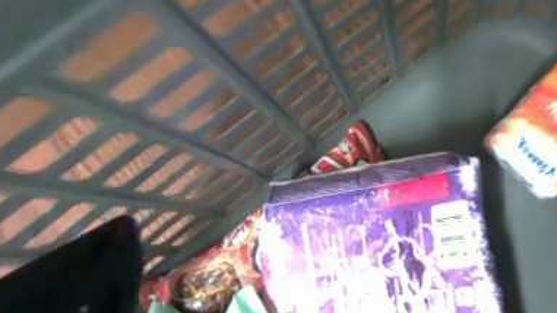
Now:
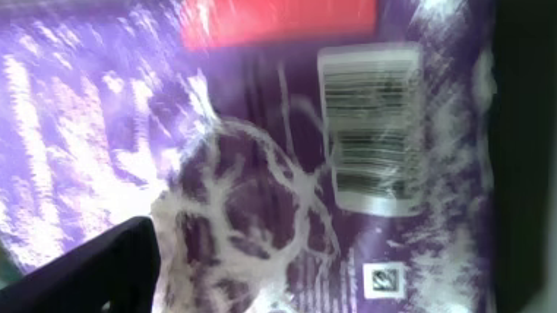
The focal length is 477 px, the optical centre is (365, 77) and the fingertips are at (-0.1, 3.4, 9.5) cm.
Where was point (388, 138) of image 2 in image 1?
[458, 236]
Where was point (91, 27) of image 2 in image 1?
[338, 205]
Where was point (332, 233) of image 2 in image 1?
[442, 281]
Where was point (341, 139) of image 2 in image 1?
[440, 239]
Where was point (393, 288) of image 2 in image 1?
[468, 299]
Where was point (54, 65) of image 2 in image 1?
[323, 223]
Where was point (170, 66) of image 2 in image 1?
[375, 217]
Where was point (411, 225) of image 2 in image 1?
[472, 270]
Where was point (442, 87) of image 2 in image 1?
[474, 215]
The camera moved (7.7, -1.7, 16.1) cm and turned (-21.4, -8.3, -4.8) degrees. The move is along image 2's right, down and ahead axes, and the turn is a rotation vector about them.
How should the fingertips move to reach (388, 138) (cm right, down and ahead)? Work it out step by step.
Match in image 1: (458, 236)
Lens distortion: small
Without the rotation = (458, 236) rotated by (21.4, 8.3, 4.8) degrees = (520, 64)
Disparity in x = 520 − 388 = 132 px
Pixels from centre = 520 − 365 = 155 px
Depth = (focal length × move right − pixels from centre × move ahead) ÷ disparity = (477 × 7.7 − 155 × 16.1) ÷ 132 = (3672.9 − 2495.5) ÷ 132 = 1177.4 ÷ 132 = 8.9 cm
Right of the camera = (x − centre x) × depth ÷ focal length = (388 − 365) × 8.9 ÷ 477 = 0.4 cm
Down from the camera = (y − centre y) × depth ÷ focal length = (138 − 77) × 8.9 ÷ 477 = 1.1 cm
Offset = (right, down, depth) − fingertips = (0.4, 1.1, 8.9) − (-0.1, 3.4, 9.5) = (0.5, -2.3, -0.6) cm
Between the fingers? no
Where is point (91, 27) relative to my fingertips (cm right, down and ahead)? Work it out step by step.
Match in image 1: (338, 205)
Lens distortion: small
Without the rotation = (338, 205) rotated by (21.4, 8.3, 4.8) degrees = (405, 24)
Disparity in x = 405 − 91 = 314 px
Pixels from centre = 405 − 365 = 40 px
Depth = (focal length × move right − pixels from centre × move ahead) ÷ disparity = (477 × 7.7 − 40 × 16.1) ÷ 314 = (3672.9 − 644) ÷ 314 = 3028.9 ÷ 314 = 9.6 cm
Right of the camera = (x − centre x) × depth ÷ focal length = (91 − 365) × 9.6 ÷ 477 = -5.5 cm
Down from the camera = (y − centre y) × depth ÷ focal length = (27 − 77) × 9.6 ÷ 477 = -1.0 cm
Offset = (right, down, depth) − fingertips = (-5.5, -1.0, 9.6) − (-0.1, 3.4, 9.5) = (-5.4, -4.4, 0.1) cm
Between the fingers? no
